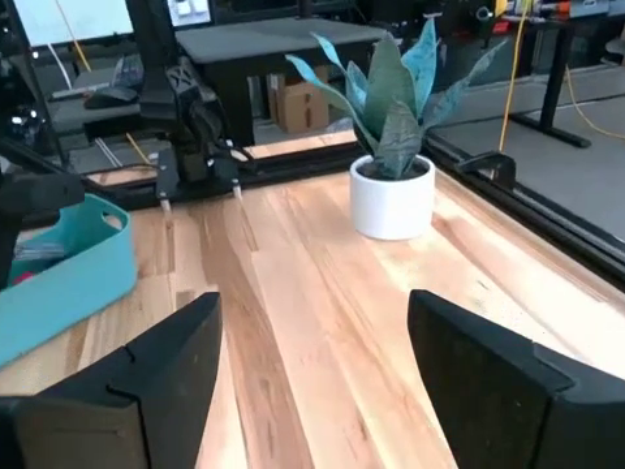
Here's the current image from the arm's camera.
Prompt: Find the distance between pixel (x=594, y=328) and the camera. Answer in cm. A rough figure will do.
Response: 37

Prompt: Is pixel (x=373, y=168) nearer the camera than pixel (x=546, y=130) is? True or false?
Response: true

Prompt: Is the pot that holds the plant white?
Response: Yes, it is white.

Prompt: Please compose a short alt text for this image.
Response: A potted plant and a teal container sit on a wooden work surface in front of a robotic gripper.

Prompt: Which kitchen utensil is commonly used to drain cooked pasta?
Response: A colander.

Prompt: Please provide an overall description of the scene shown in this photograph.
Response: The photograph shows a wooden tabletop viewed from between two dark gripper fingers, with a leafy plant in a white pot and a teal container resting on the surface. Black rails run along the edges of the table, and dark mechanical equipment is mounted at the far side. The background contains a workspace with another table, a cardboard box and yellow cables.

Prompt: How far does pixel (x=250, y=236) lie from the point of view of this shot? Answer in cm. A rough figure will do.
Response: 53

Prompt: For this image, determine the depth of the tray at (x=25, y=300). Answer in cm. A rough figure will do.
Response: 34

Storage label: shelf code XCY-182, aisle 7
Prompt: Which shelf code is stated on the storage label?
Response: The shelf code stated on the label is XCY-182.

